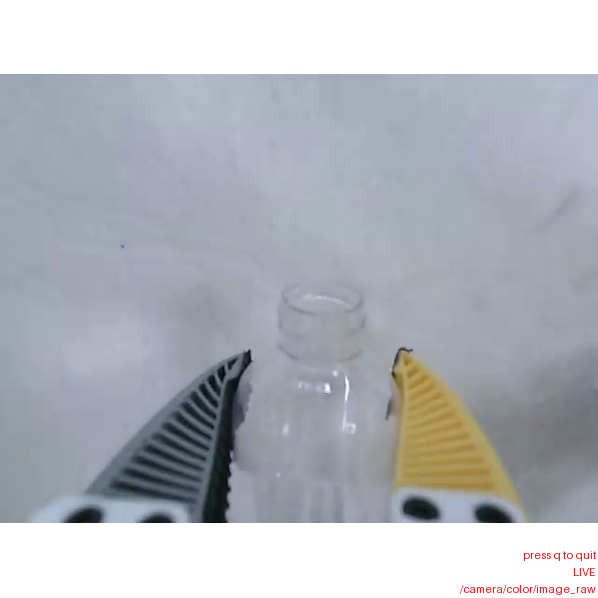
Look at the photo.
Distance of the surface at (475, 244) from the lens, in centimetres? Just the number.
13.6
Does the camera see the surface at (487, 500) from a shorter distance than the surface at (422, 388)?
yes
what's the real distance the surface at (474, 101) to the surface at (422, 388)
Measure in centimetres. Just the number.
8.7
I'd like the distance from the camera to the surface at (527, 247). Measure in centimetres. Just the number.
13.6
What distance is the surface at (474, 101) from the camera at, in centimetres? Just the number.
12.8
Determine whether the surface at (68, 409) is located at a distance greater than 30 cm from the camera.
no
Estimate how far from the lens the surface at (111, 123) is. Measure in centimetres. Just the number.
13.0
